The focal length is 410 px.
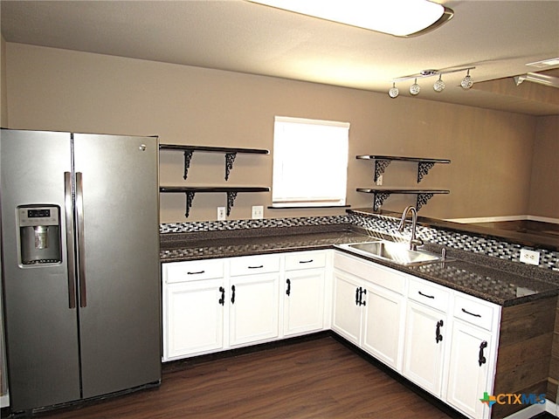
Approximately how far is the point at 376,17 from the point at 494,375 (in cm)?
195

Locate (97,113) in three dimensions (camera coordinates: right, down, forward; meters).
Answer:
(-1.37, -0.72, 3.08)

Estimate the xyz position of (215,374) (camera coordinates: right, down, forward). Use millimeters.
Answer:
(-465, 1200, 2953)

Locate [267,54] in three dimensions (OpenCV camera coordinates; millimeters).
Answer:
(-84, -1099, 2889)

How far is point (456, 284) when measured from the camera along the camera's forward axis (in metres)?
2.43

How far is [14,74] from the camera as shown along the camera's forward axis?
9.16 ft

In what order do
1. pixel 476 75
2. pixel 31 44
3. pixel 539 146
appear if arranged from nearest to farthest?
pixel 31 44, pixel 476 75, pixel 539 146

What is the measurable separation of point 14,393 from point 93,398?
43 cm

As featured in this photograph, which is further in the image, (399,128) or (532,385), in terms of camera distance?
(399,128)

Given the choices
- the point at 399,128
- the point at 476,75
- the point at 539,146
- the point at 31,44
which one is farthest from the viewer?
the point at 539,146

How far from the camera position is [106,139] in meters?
2.46

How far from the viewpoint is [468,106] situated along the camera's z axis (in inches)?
192

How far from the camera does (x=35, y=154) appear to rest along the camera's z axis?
2.29m

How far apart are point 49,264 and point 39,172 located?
54 cm

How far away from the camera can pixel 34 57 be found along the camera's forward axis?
2.84 meters

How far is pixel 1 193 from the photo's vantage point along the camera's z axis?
2.26 metres

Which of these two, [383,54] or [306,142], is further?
[306,142]

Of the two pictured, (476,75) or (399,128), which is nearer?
(476,75)

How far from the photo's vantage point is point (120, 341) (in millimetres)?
2609

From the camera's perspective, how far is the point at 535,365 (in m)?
2.41

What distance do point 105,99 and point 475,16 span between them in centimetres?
253

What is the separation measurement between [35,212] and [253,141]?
1.90m

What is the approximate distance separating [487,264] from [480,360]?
2.69ft
